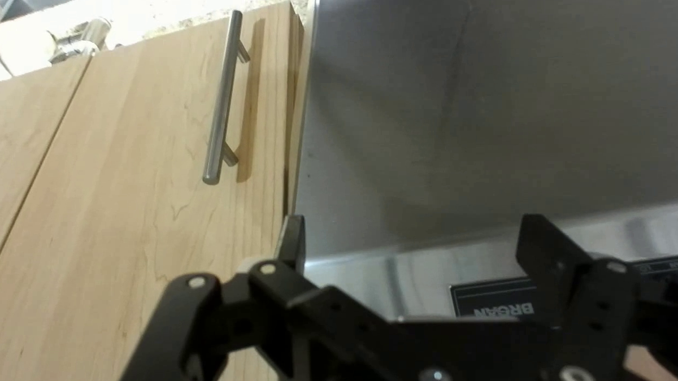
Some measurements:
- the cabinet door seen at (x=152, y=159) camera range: 34.8 cm
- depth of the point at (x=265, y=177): 30.7 cm
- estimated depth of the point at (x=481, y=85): 18.5 cm
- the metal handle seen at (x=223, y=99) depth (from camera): 32.2 cm
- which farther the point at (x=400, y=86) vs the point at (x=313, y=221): The point at (x=313, y=221)
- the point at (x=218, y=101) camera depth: 32.2 cm
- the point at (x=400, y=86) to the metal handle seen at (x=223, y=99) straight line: 18.5 cm
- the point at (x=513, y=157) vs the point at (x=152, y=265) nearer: The point at (x=513, y=157)
